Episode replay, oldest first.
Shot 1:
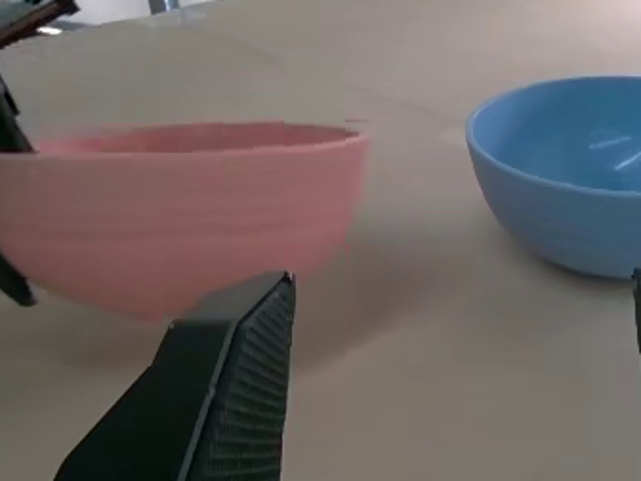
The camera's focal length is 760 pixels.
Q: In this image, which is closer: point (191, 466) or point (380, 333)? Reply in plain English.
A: Pretty sure it's point (191, 466).
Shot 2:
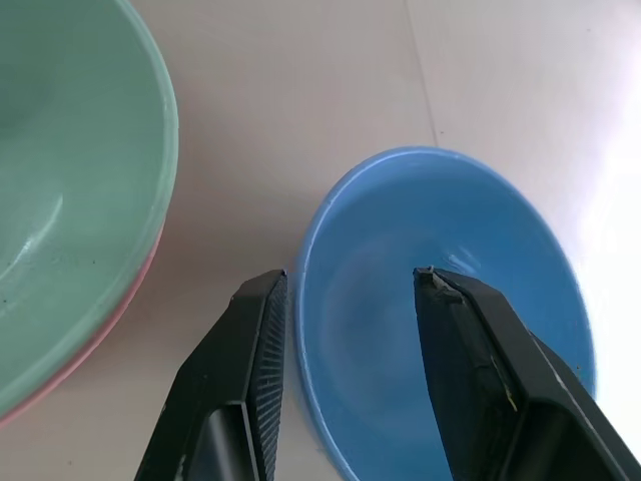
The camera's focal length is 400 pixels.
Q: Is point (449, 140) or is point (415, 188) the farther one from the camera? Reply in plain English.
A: My answer is point (449, 140).
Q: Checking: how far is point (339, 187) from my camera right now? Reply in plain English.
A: Around 11.7 cm.
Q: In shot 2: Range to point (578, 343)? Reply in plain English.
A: I'd say 14.3 cm.
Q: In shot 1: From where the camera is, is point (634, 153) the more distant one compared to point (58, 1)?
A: Yes
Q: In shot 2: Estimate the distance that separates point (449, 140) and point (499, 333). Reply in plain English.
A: I'd say 20.5 cm.
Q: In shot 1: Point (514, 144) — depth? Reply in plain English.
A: Approximately 35.2 cm.
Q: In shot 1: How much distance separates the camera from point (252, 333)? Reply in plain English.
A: The depth is 8.0 cm.
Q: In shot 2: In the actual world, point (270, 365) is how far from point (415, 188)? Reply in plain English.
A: approx 9.9 cm
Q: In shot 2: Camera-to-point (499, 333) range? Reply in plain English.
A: Close to 6.5 cm.
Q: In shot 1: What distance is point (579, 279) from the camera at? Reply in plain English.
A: I'd say 30.4 cm.
